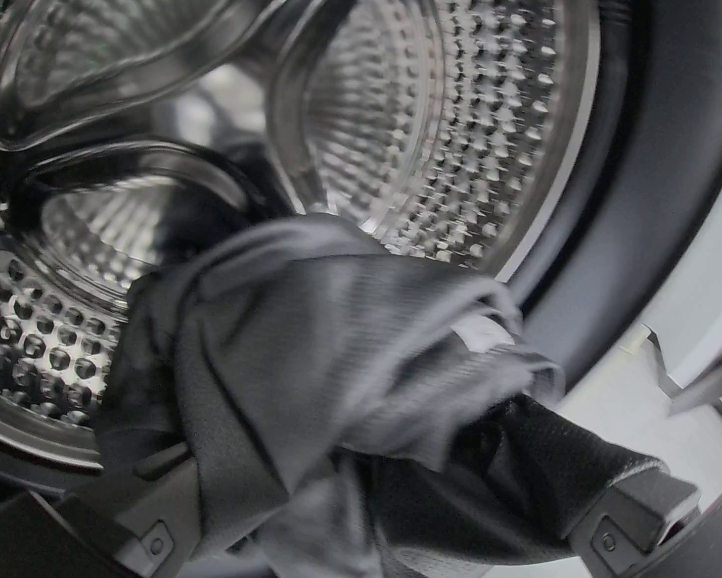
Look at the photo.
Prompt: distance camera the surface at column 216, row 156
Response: 20.4 cm

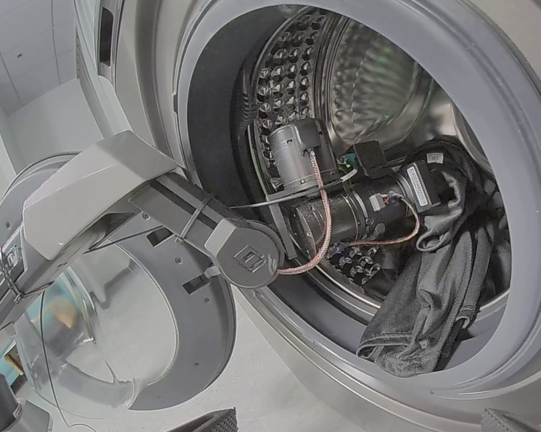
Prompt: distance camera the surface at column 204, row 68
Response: 19.0 cm

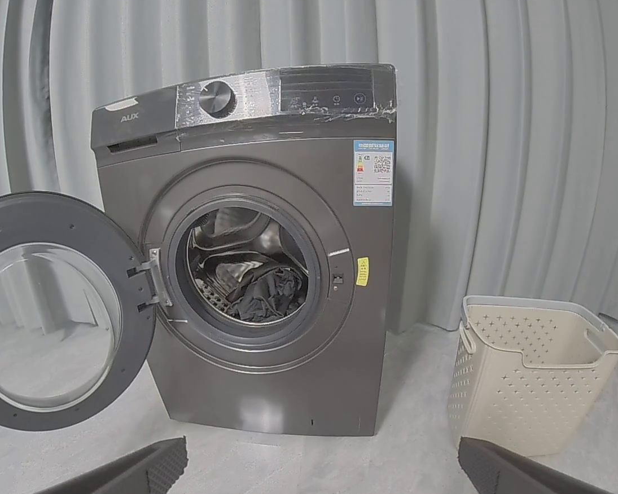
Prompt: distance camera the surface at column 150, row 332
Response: 56.8 cm

